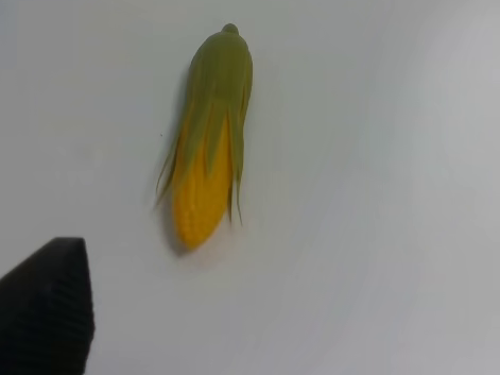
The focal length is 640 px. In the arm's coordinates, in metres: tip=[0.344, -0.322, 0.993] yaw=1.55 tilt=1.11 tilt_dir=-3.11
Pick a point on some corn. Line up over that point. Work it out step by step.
Corn: at (209, 136)
Going straight down, the gripper lands: below the image
Error right in the image ≈ -0.077 m
Error up in the image ≈ 0.221 m
Image right, in the arm's axes = (cos(yaw), sin(yaw)) = (cos(1.55), sin(1.55)) = (0.021, 1.000)
Image up, in the arm's axes = (-sin(yaw), cos(yaw)) = (-1.000, 0.021)
Move = error right * image right + error up * image up = -0.077 * (0.021, 1.000) + 0.221 * (-1.000, 0.021) = (-0.223, -0.072) m
Goal = tip + move = (0.344, -0.322) + (-0.223, -0.072) = (0.121, -0.394) m
Length of the move = sqrt((-0.223)^2 + (-0.072)^2) = 0.234 m
Lined up to begin with (within 0.02 m)? 0.234 >= 0.02, so no
